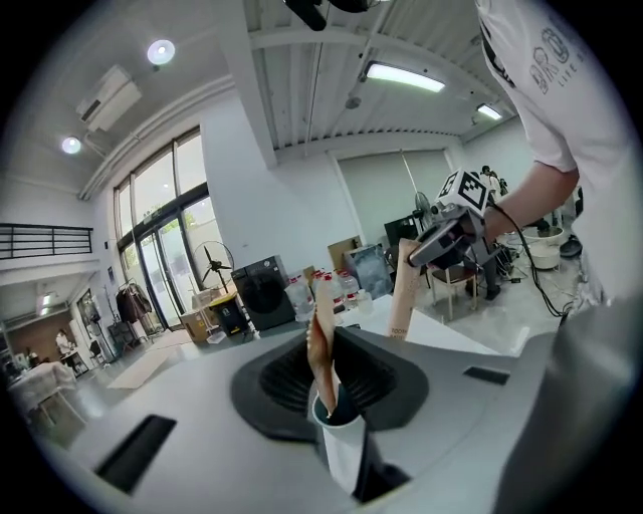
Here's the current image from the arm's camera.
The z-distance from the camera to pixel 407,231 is 2.28m.
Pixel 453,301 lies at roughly 1.36m from the camera.
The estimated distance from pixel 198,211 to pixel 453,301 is 4.31m.
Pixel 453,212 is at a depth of 0.20m.
